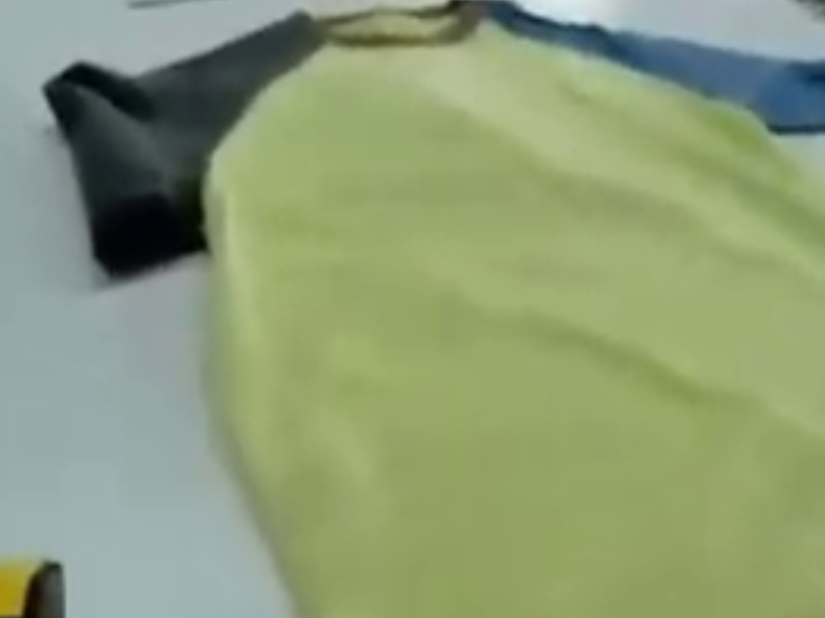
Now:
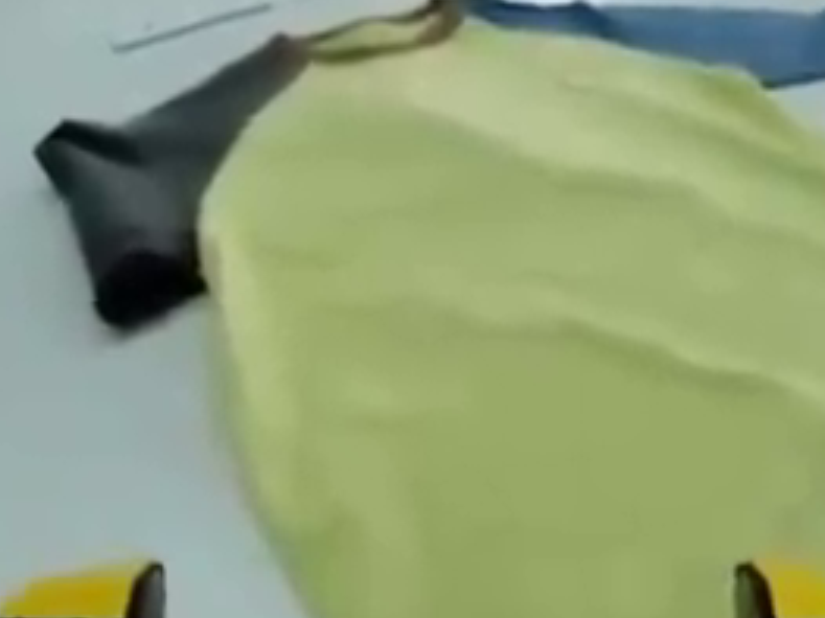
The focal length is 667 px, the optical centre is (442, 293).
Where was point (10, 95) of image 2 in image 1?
[21, 35]
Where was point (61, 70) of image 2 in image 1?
[74, 17]
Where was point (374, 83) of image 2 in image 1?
[390, 71]
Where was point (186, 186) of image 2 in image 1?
[195, 144]
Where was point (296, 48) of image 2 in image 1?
[315, 27]
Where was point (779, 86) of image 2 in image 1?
[782, 131]
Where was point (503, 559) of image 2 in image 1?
[486, 543]
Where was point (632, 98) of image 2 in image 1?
[639, 121]
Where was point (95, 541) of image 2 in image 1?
[70, 490]
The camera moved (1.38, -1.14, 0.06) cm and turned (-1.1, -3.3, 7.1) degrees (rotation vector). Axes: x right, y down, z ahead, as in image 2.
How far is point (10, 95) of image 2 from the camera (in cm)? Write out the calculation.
In image 1: (21, 35)
Lens distortion: too large to triangulate
Depth by eye ~ 40.3 cm
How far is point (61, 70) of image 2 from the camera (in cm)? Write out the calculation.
In image 1: (74, 17)
Lens distortion: too large to triangulate
Depth by eye ~ 42.4 cm
